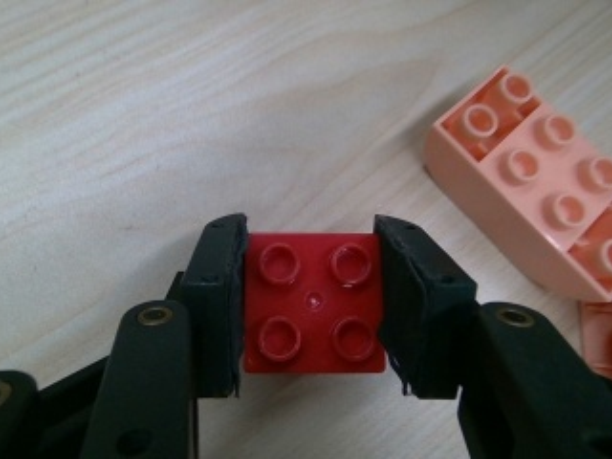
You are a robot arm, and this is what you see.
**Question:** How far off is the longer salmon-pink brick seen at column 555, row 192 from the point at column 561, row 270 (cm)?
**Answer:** 2.1 centimeters

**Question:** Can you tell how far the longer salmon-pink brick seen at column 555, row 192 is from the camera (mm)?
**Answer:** 115 millimeters

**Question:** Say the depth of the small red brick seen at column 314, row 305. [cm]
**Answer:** 8.9 centimeters

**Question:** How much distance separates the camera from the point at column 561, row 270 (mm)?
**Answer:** 115 millimeters

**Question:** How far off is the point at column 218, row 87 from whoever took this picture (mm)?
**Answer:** 129 millimeters

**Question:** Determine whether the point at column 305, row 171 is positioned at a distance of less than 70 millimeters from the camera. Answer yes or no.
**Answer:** no

